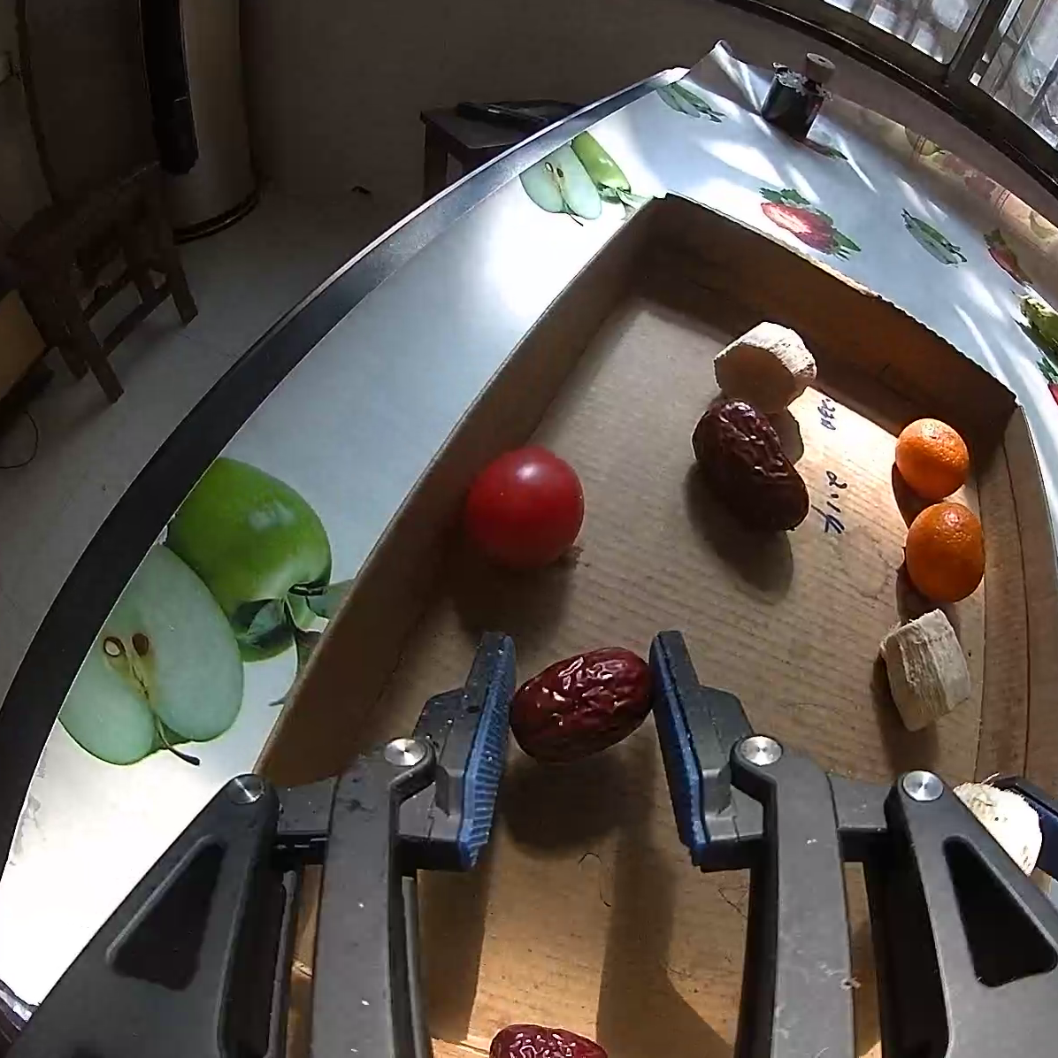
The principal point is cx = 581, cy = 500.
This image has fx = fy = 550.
Compute the position of the red date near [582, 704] relative to the camera in centimetres. Axis convention: x right, y down, z forward.
0.0, 4.0, 10.3
Identify the pale chunk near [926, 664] and give its position relative to the camera as x, y, z in centimetres, using the axes x right, y down, z forward.
10.0, 4.7, 13.0
